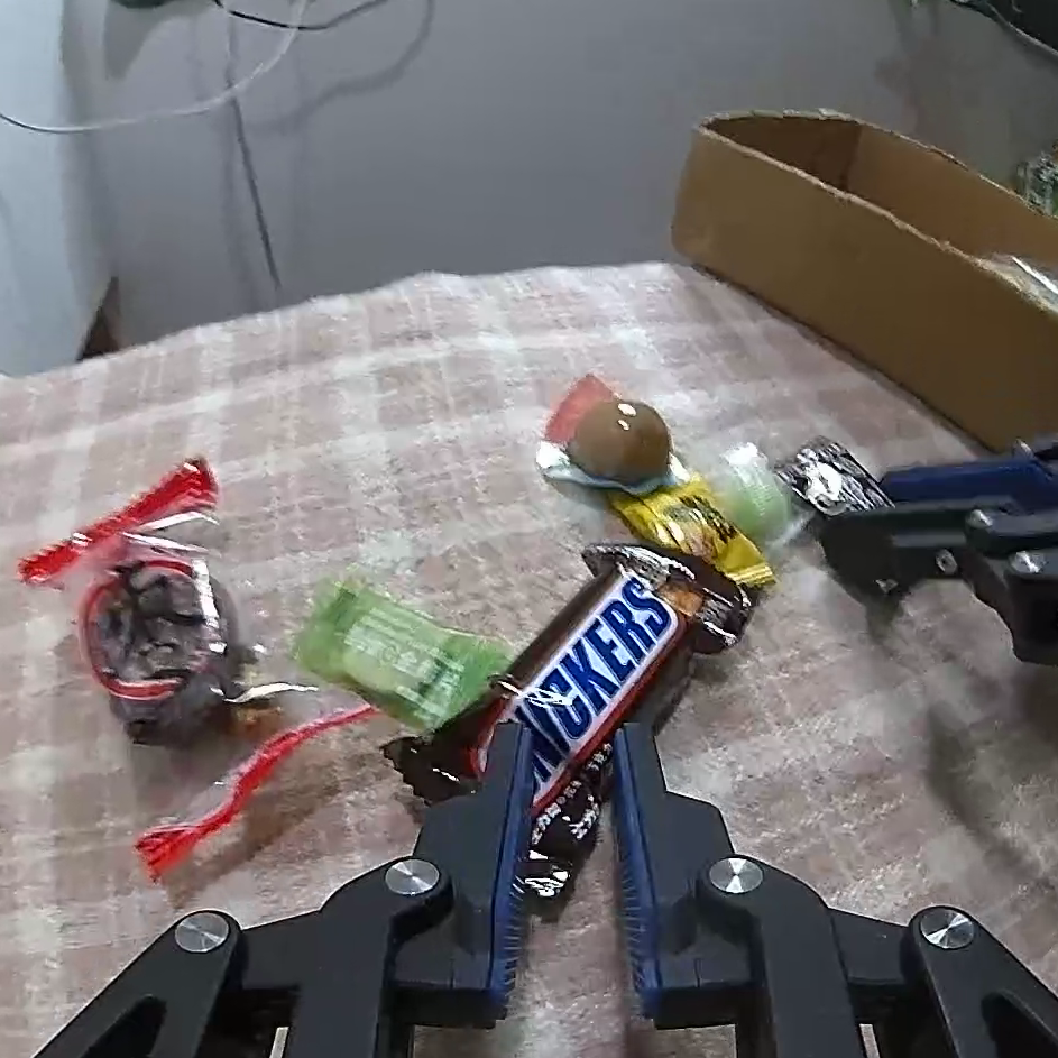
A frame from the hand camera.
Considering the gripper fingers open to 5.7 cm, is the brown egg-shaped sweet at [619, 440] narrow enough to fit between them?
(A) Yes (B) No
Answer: A
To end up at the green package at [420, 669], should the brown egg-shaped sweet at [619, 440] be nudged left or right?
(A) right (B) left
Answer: B
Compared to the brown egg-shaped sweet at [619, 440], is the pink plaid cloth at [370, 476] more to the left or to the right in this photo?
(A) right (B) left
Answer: B
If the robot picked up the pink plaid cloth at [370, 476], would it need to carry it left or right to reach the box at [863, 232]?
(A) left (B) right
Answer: B
